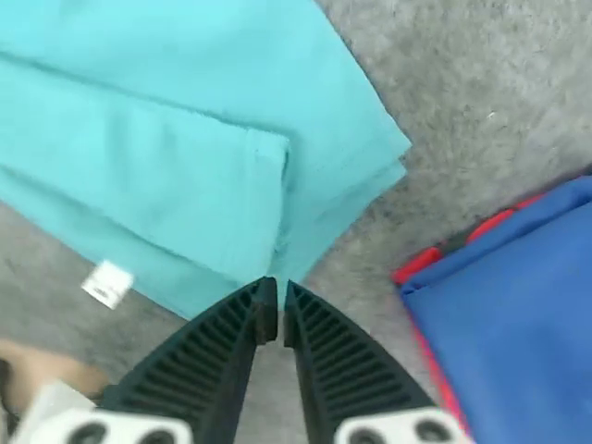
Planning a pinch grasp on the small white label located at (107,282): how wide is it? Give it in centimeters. 1.7
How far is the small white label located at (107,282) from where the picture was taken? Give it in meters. 0.182
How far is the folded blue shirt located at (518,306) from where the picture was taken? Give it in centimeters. 20.5
